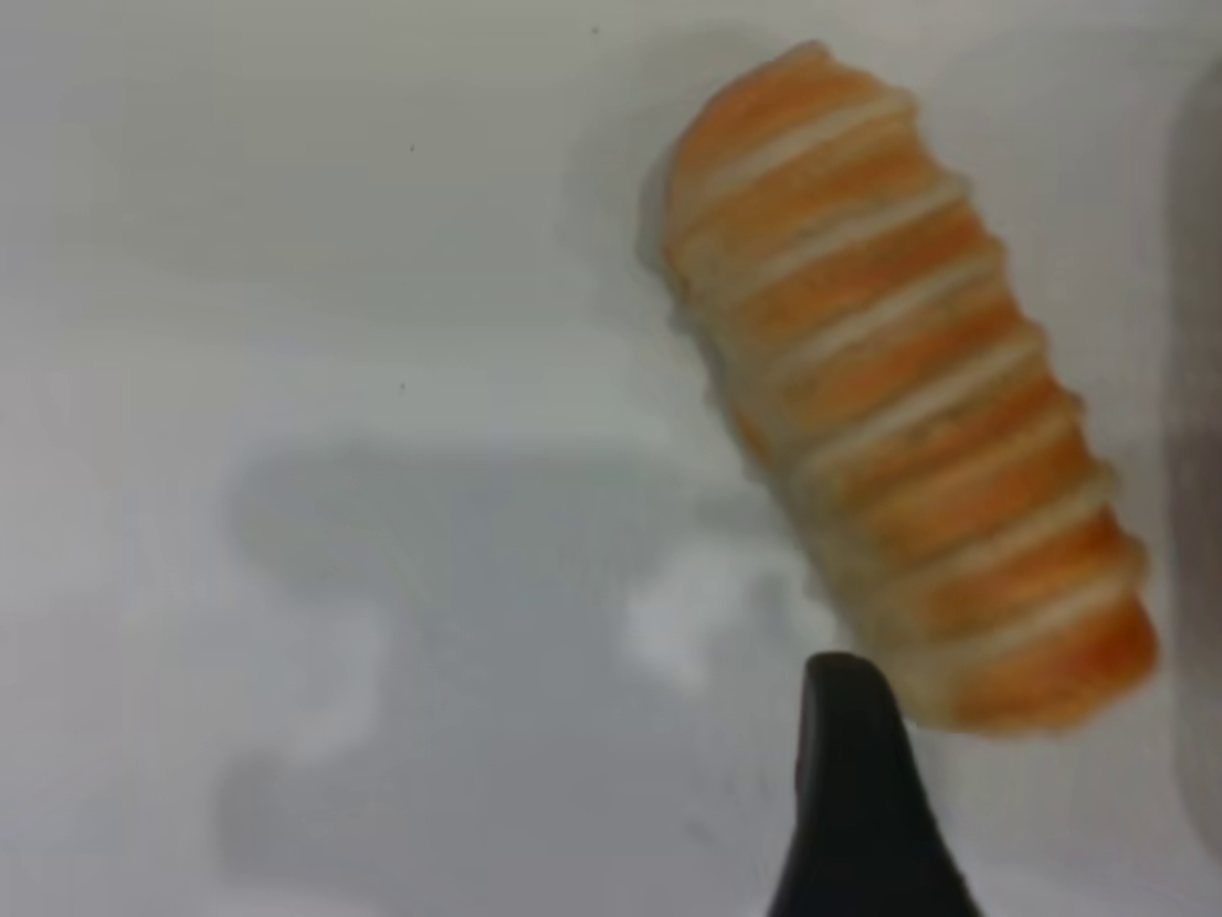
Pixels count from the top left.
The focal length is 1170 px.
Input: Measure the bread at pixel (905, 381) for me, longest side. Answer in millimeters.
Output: 143
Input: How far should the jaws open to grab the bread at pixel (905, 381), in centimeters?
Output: 6
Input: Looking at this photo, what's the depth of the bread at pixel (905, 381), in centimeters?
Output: 22
